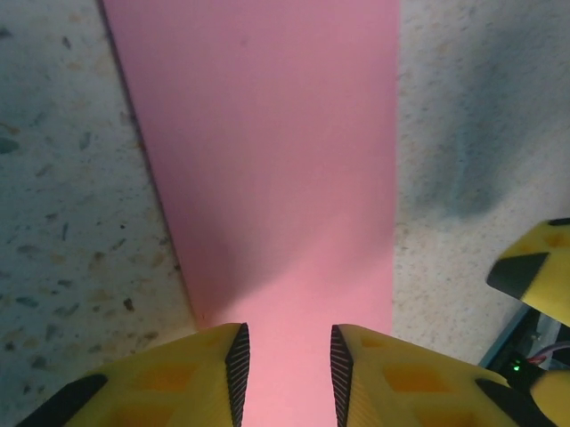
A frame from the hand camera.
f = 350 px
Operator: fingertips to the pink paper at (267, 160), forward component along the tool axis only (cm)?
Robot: about 2.6 cm
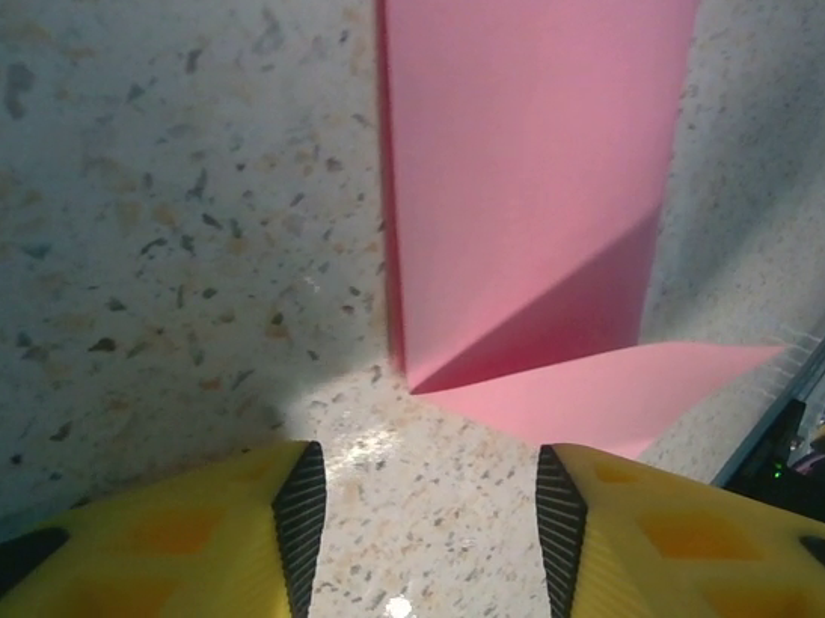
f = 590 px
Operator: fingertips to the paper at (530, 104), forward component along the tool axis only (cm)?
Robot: about 4.4 cm
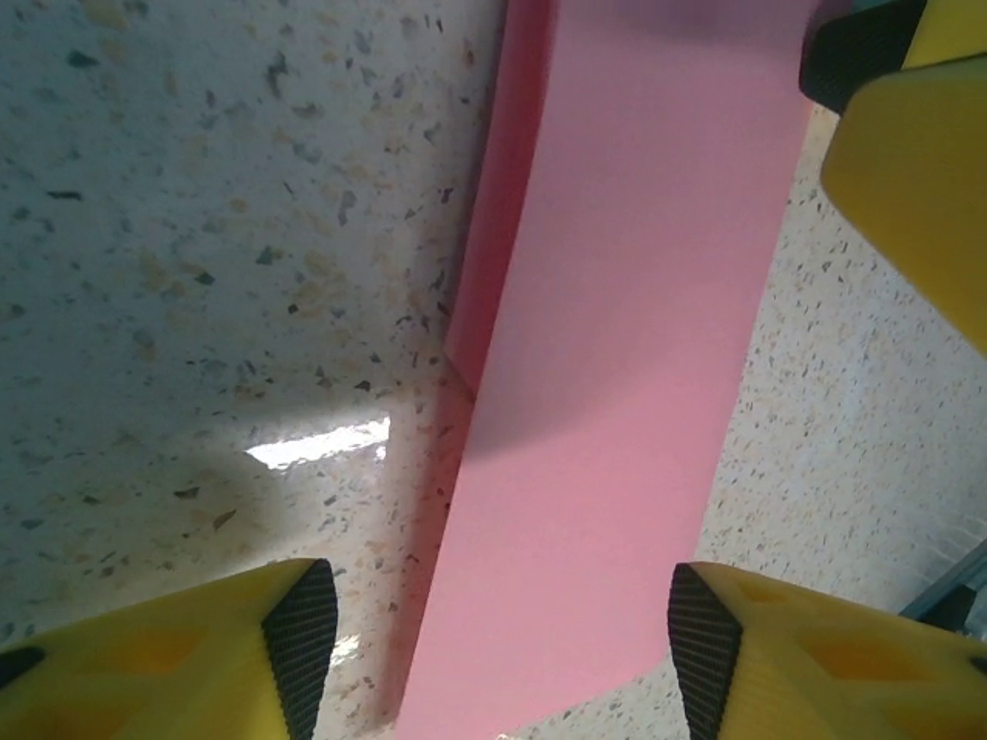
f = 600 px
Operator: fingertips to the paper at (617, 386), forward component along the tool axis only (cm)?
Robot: about 5.4 cm
